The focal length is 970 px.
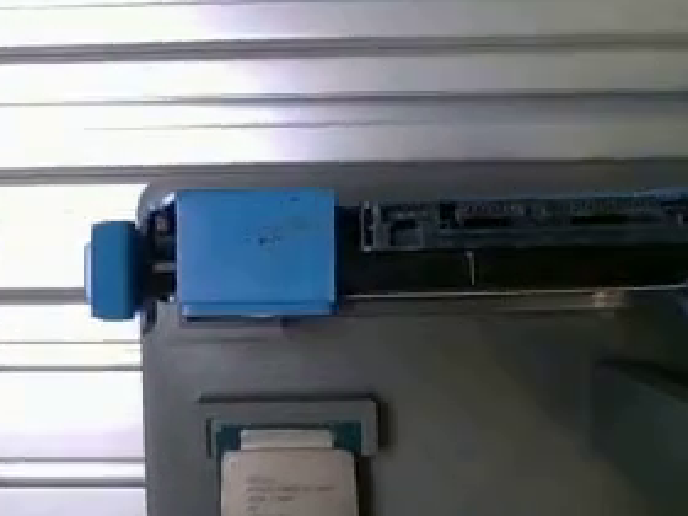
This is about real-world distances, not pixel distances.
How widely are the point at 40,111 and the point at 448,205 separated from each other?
0.191 m

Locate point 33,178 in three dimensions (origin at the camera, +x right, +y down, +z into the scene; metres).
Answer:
(-0.101, -0.026, 0.308)

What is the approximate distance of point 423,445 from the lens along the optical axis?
0.308 meters

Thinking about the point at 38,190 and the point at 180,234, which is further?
the point at 38,190

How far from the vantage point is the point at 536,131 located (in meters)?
0.314

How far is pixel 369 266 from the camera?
0.522ft

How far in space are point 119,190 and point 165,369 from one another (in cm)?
6.0

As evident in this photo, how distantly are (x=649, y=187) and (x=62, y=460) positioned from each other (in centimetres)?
20.9

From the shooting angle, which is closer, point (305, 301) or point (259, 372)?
point (305, 301)

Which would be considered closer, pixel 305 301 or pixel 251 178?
pixel 305 301

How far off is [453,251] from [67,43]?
194 mm

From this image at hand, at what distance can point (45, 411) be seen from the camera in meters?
0.309

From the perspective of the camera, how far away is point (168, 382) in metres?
0.303

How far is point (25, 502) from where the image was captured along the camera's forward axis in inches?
12.18

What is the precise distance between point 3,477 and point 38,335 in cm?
5.0

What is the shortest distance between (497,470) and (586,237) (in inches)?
6.49

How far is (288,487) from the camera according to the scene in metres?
0.292

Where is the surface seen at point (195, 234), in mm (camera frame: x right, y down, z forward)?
(-24, -4, 153)

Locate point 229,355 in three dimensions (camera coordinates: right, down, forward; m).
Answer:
(-0.036, 0.031, 0.304)

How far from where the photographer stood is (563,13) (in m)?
0.313

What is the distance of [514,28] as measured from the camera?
1.024 ft
